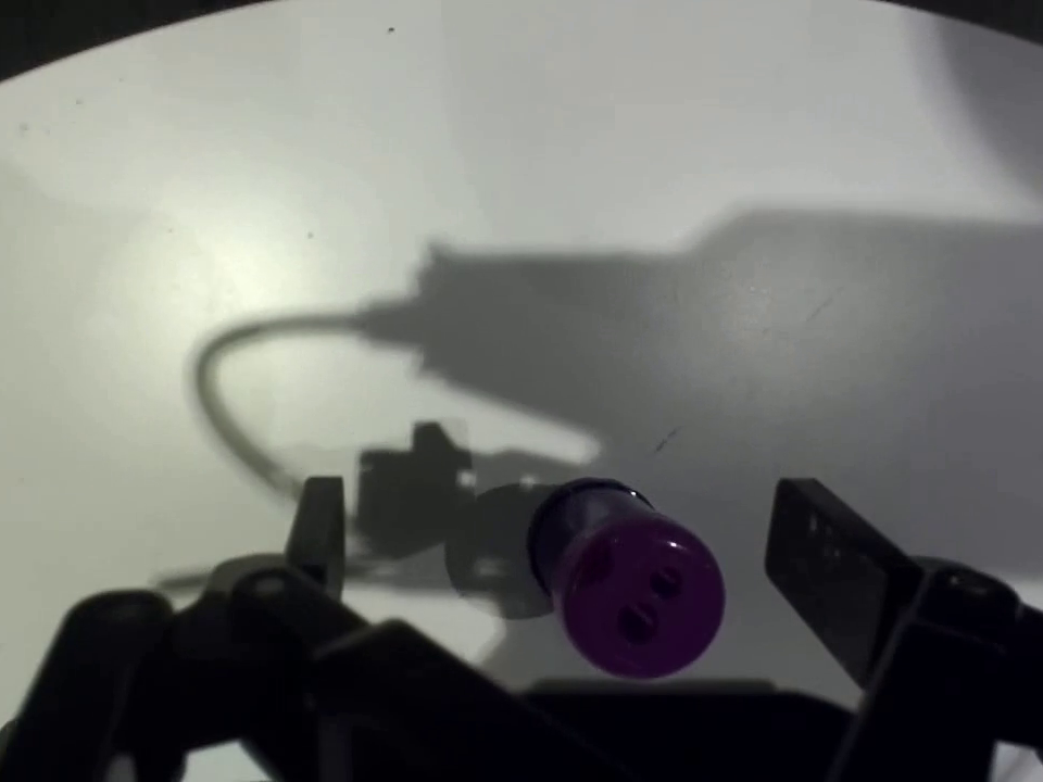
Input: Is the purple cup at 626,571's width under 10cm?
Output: Yes
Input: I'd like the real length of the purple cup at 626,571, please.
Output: 6.8cm
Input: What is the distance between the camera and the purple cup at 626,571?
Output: 21.2cm
